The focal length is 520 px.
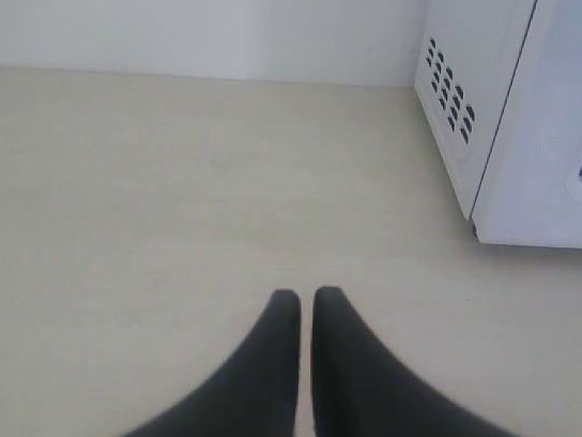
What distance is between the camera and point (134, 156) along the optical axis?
49.1 centimetres

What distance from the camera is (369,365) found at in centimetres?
8.2

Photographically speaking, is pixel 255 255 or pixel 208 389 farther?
pixel 255 255

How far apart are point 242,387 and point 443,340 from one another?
0.286m

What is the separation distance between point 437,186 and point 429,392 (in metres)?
0.420

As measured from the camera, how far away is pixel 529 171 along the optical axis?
0.333 metres

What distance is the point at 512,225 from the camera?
1.180 ft

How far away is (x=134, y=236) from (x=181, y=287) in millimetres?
68

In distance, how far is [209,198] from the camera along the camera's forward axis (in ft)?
1.461

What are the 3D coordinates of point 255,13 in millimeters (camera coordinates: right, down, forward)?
(-39, -226, 578)

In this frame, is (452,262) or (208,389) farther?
(452,262)

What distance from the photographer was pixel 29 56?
621 millimetres

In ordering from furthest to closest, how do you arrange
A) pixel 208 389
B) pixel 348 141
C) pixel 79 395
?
pixel 348 141 > pixel 79 395 > pixel 208 389

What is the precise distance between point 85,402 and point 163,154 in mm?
257

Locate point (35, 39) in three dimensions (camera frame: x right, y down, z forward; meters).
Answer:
(-0.288, -0.203, 0.607)

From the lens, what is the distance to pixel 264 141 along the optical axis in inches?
20.65

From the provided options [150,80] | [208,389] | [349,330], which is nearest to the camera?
[208,389]

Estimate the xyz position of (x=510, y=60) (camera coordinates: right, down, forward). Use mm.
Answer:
(147, -105, 347)

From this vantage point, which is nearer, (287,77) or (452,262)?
(452,262)

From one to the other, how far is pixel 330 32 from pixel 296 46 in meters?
0.041

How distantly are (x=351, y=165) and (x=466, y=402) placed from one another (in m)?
0.252

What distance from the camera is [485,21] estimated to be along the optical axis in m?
0.398

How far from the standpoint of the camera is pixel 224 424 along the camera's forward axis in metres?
0.063
